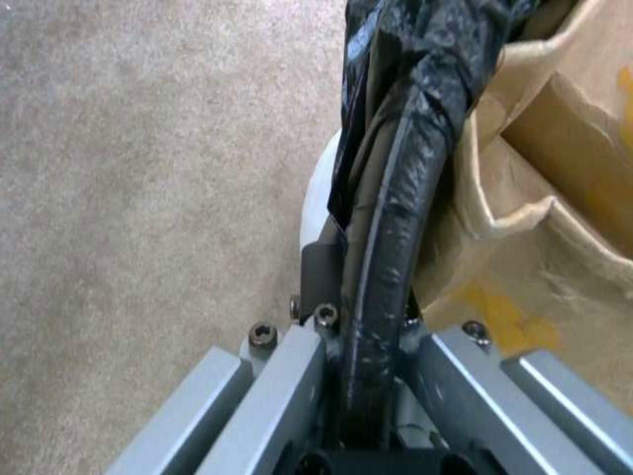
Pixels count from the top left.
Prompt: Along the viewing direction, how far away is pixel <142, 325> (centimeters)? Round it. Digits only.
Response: 34

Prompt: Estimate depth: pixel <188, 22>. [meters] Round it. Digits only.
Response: 0.43

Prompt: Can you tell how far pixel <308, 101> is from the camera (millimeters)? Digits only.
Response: 459

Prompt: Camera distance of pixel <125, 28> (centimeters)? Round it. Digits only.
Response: 40

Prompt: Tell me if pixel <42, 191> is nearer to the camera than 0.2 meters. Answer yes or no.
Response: No

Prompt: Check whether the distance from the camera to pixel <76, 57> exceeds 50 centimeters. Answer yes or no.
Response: No

